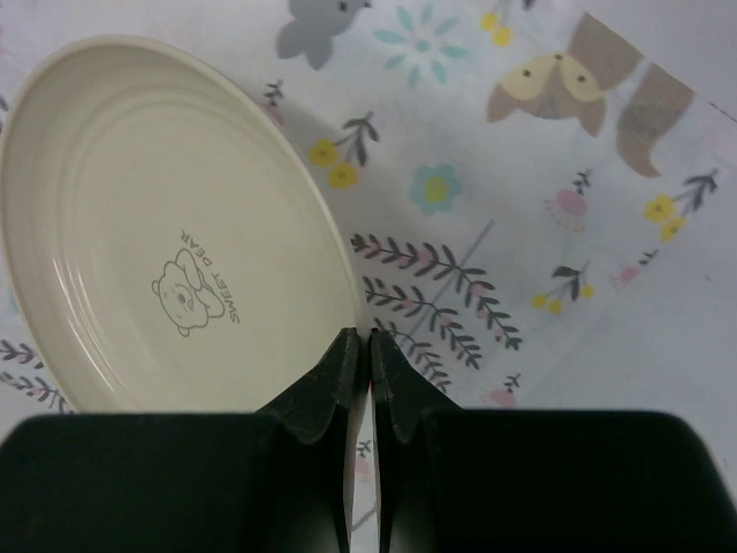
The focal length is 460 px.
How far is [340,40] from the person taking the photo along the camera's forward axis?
0.703 ft

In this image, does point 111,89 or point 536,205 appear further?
point 536,205

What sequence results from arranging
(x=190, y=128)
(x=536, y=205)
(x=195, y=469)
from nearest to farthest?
1. (x=195, y=469)
2. (x=190, y=128)
3. (x=536, y=205)

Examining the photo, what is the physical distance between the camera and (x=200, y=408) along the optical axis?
0.19m

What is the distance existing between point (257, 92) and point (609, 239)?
0.19 m

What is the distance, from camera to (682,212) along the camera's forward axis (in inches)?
8.99

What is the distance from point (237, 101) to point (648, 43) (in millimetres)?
193

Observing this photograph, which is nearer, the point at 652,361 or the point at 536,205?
the point at 536,205

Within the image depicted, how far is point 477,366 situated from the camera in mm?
260

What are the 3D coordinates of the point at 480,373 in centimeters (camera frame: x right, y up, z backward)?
(6.7, -5.7, -26.1)

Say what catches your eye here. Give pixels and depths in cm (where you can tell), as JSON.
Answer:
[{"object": "tilted plate", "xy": [173, 230]}, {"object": "cloth", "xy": [530, 219], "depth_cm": 23.4}]

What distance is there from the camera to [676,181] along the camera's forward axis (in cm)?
22.4

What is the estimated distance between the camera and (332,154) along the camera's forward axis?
23.0 centimetres

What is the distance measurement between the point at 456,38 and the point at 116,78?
0.15 m

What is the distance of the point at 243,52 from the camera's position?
218mm

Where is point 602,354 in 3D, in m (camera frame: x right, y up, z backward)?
(0.134, -0.045, -0.254)

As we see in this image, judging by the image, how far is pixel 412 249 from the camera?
0.24 meters

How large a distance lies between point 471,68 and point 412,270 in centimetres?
10.3
